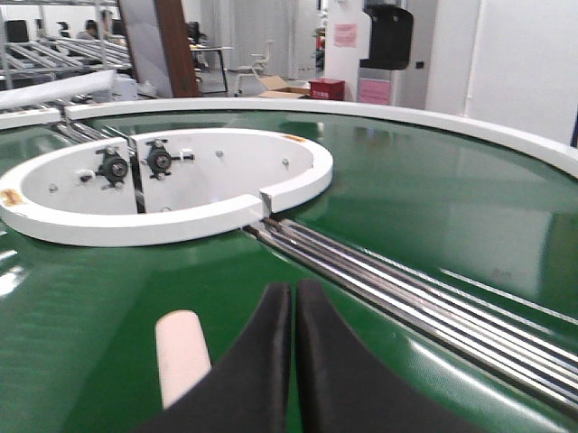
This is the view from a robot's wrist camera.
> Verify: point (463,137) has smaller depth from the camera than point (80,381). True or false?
False
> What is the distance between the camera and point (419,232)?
0.690 metres
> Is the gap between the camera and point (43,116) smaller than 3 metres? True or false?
True
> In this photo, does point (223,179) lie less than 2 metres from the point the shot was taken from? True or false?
True
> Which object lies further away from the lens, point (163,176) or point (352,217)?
Point (163,176)
